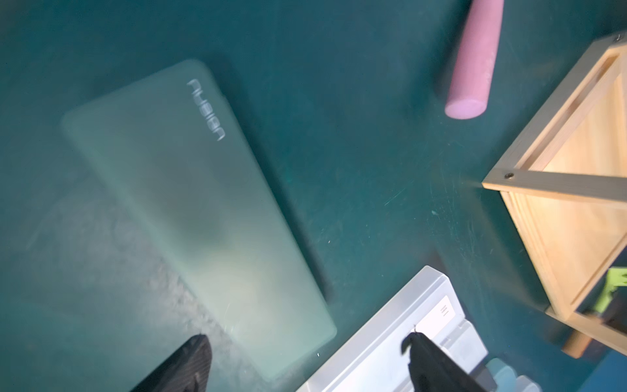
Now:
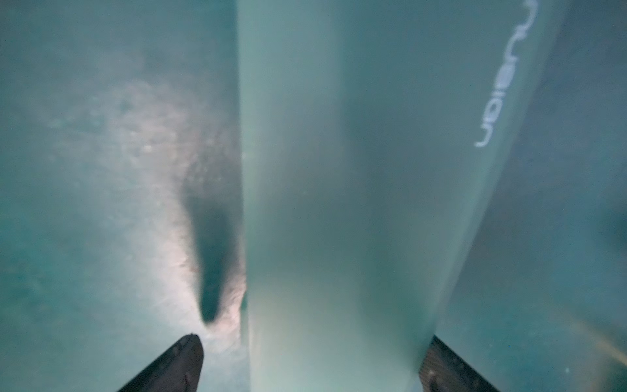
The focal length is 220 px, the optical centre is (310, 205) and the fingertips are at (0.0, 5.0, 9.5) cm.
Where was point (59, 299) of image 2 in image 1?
[84, 346]
